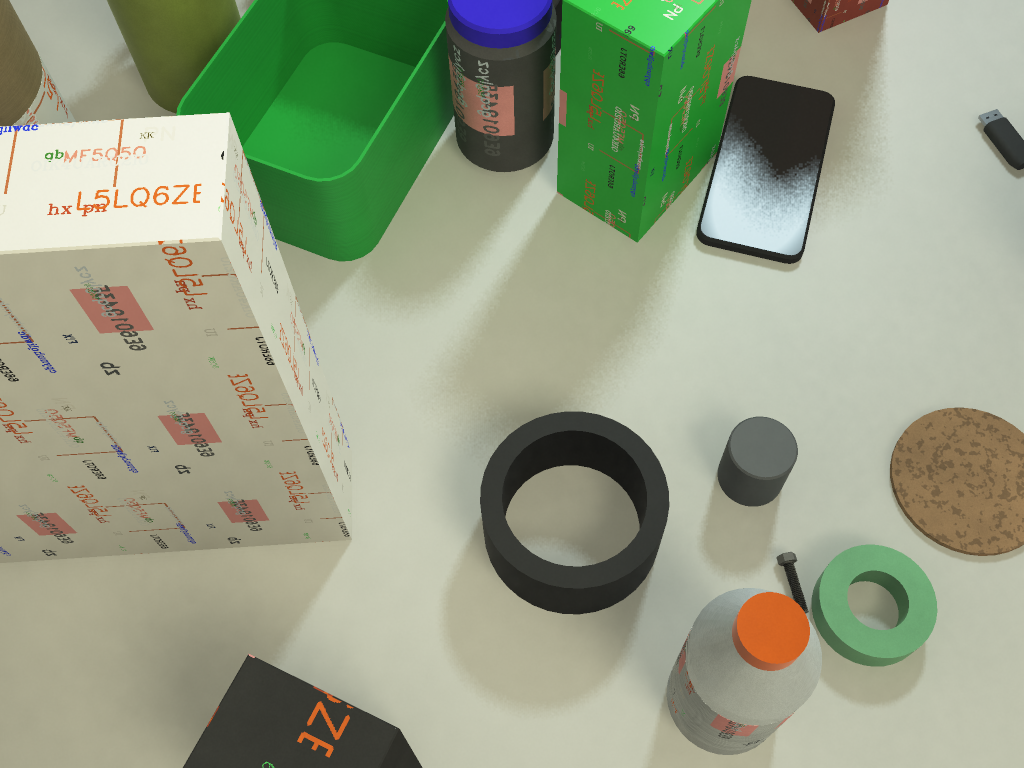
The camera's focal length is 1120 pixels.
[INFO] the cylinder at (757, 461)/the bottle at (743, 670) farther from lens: the cylinder
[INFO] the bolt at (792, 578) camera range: 60.8 centimeters
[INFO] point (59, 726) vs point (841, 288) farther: point (841, 288)
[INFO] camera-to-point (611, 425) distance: 60.6 centimeters
